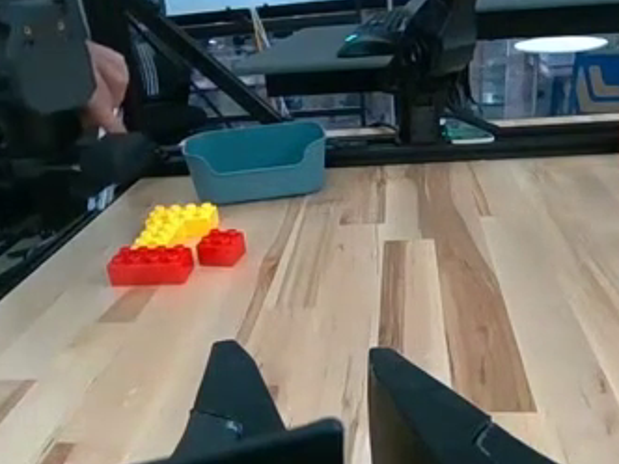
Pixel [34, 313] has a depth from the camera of 0.478 m.
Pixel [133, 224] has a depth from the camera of 0.639 m.
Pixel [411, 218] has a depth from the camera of 0.582 m.
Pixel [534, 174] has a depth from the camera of 0.666 m.
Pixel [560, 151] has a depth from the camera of 0.719 m.
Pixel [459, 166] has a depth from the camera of 0.712 m.
